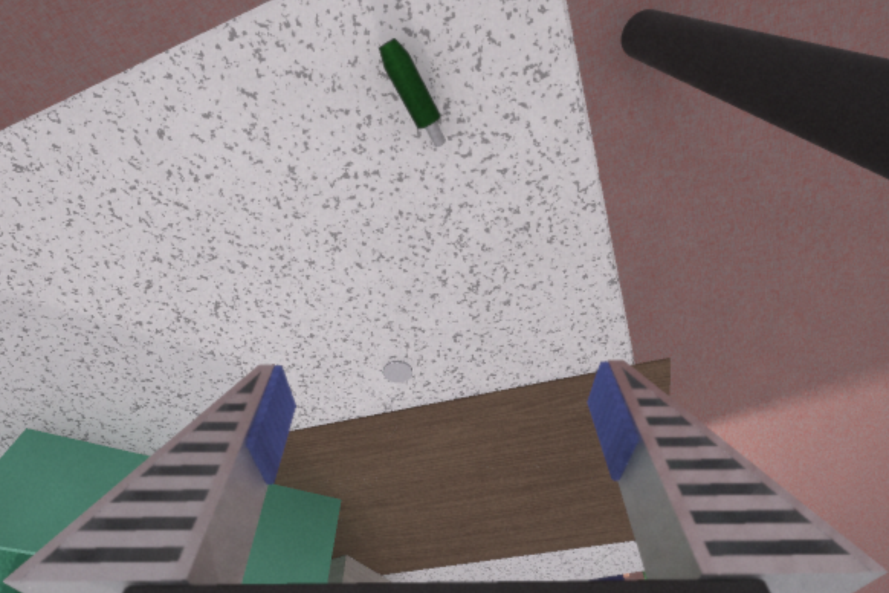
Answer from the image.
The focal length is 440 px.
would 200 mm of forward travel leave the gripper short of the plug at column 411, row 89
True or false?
False
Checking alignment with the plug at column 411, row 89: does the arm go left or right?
Left
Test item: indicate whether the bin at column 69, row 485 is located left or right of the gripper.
Left
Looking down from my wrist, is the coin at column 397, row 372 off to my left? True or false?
True
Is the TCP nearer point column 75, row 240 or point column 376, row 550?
Point column 75, row 240
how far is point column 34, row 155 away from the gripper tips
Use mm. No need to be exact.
213 mm
